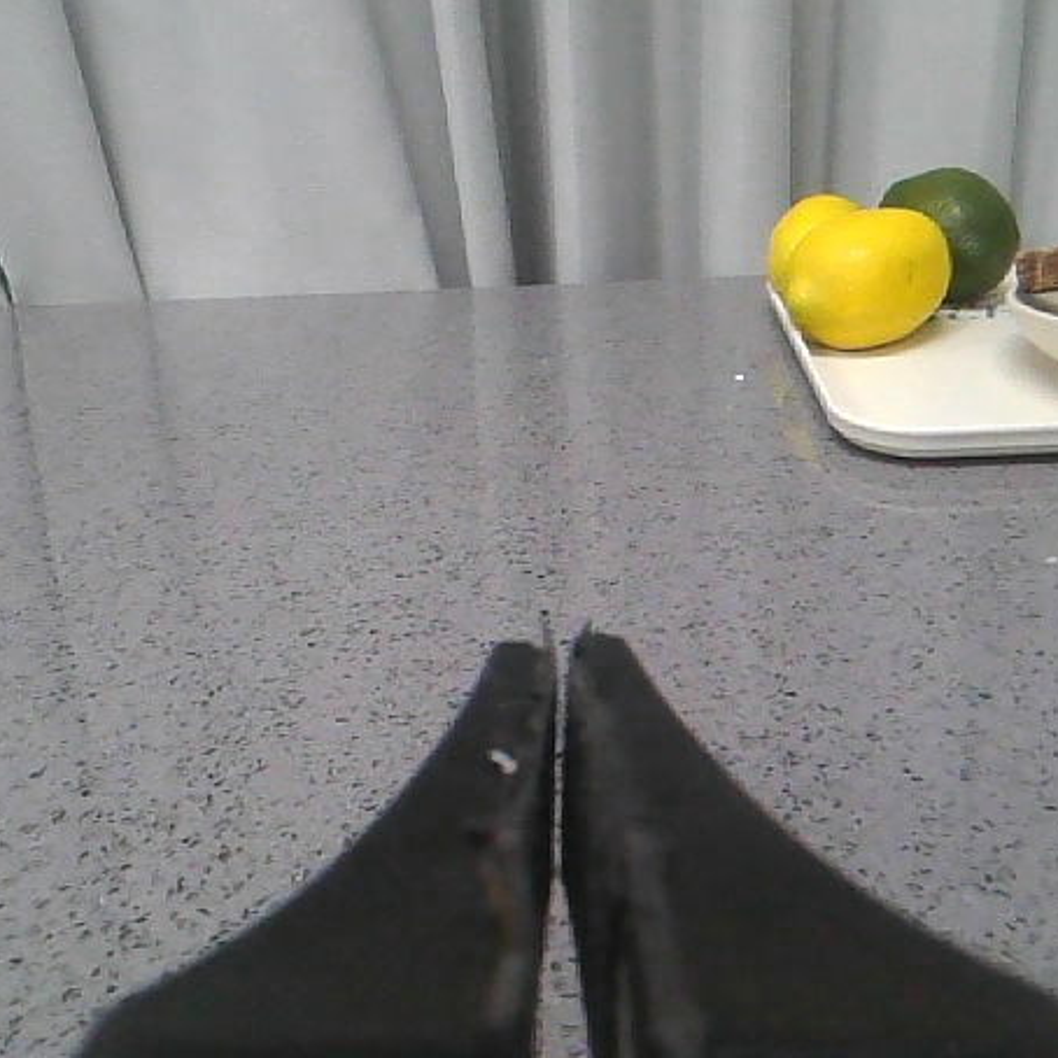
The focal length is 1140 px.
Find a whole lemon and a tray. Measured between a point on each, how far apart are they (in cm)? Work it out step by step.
Whole lemon: at (868, 276), depth ~ 49.9 cm
Tray: at (951, 392), depth ~ 46.8 cm
Offset across the image ~ 5.8 cm
Depth offset = 49.9 - 46.8 = 3.1 cm
Total distance = sqrt(offset across the image**2 + depth offset**2) = sqrt(5.8**2 + 3.1**2) = 6.6 cm
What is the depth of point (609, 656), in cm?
11.3
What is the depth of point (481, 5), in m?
0.68
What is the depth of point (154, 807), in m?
0.26
